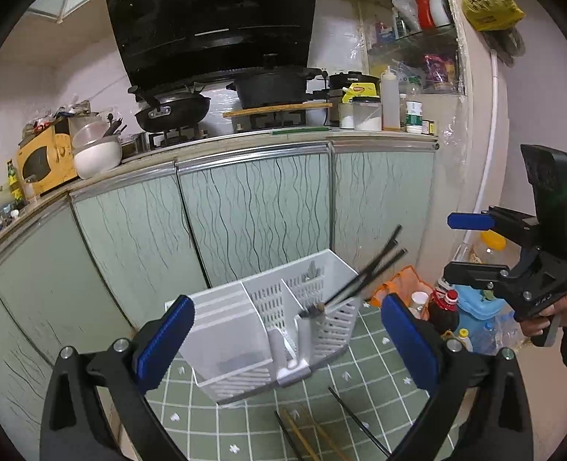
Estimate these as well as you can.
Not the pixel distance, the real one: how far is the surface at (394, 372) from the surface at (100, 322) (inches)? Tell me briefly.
About 37.3 in, straight-line.
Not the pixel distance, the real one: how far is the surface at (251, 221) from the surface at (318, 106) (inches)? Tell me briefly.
About 18.7 in, straight-line.
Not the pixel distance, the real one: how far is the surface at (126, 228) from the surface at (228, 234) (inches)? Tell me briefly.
About 14.0 in, straight-line.
